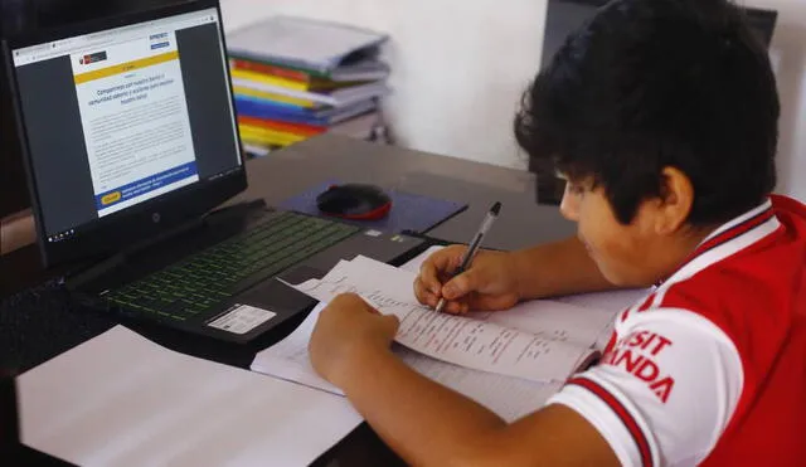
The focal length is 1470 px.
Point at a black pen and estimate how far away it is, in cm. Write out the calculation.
Pixel: (474, 246)
Endpoints: (437, 311), (499, 203)
Size in pixels = √((499 − 437)² + (311 − 203)²) = 125 px
Physical size ≈ 12.6 cm
Distance from the camera = focal length × physical size / size in pixels = 1470 × 12.6 / 125 = 148.2 cm
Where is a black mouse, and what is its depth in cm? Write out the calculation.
Pixel: (354, 202)
Endpoints: (316, 200), (391, 204)
Size in pixels = √((391 − 316)² + (204 − 200)²) = 75 px
Physical size ≈ 8.5 cm
Distance from the camera = focal length × physical size / size in pixels = 1470 × 8.5 / 75 = 166.6 cm
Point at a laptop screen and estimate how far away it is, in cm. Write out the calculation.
Pixel: (125, 116)
Endpoints: (34, 176), (223, 53)
Size in pixels = √((223 − 34)² + (176 − 53)²) = 225 px
Physical size ≈ 23.2 cm
Distance from the camera = focal length × physical size / size in pixels = 1470 × 23.2 / 225 = 151.6 cm
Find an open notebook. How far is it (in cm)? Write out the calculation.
Pixel: (456, 343)
Endpoints: (257, 355), (595, 355)
Size in pixels = 595 − 257 = 338 px
Physical size ≈ 31.0 cm
Distance from the camera = focal length × physical size / size in pixels = 1470 × 31.0 / 338 = 134.8 cm
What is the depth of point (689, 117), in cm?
118.1
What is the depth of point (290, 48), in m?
2.227
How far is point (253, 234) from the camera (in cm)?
160.4
